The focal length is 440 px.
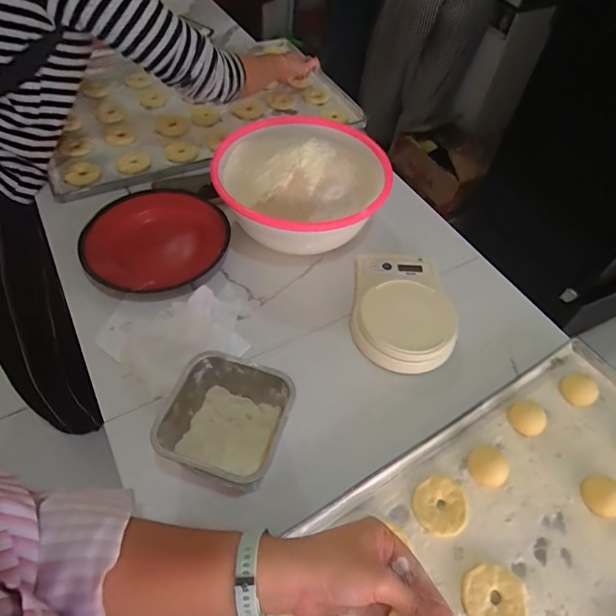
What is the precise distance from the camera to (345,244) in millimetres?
684

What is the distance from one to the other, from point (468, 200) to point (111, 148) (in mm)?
1214

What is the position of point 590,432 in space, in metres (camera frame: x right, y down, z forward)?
(0.343, 0.151, 0.532)

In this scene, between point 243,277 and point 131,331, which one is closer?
point 131,331

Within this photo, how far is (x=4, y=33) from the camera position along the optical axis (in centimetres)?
61.8

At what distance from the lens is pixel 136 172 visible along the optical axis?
31.17 inches

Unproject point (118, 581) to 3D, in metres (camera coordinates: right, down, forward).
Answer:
(-0.131, 0.189, 0.303)

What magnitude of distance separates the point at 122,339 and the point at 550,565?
0.55 metres

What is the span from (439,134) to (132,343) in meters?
1.54

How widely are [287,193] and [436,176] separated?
46.65 inches

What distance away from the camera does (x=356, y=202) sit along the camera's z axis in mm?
631

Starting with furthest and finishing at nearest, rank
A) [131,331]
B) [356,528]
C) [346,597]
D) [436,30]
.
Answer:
1. [436,30]
2. [131,331]
3. [356,528]
4. [346,597]

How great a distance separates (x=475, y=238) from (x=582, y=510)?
1298 millimetres

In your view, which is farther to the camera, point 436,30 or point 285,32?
point 285,32

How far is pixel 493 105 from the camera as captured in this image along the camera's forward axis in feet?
5.27

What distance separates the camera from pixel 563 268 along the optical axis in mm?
1364

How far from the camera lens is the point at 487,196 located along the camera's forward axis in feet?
4.94

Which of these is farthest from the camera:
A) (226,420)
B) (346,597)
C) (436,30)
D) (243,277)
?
(436,30)

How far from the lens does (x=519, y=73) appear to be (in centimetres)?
153.1

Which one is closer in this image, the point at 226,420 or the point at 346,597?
the point at 346,597

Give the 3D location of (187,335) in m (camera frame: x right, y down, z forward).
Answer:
(-0.151, 0.034, 0.549)

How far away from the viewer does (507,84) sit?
156.0cm

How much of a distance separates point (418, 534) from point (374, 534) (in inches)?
5.65
